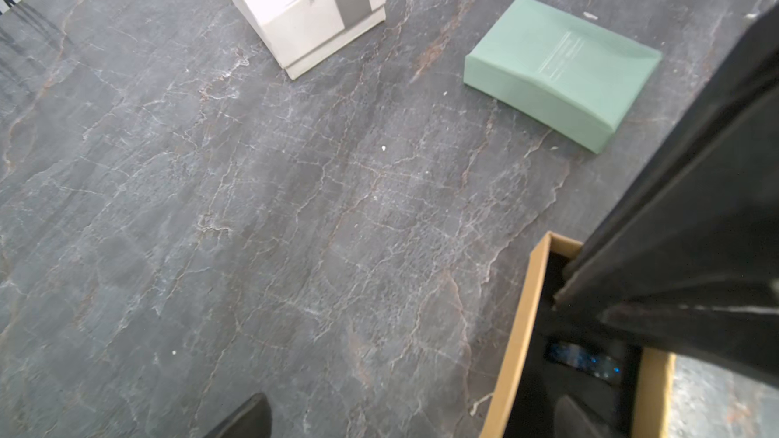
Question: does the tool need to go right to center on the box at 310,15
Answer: no

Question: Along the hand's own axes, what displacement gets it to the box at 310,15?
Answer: left: 2.3 in, then up: 4.6 in, then forward: 5.3 in

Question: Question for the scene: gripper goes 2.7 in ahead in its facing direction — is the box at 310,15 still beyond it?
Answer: yes

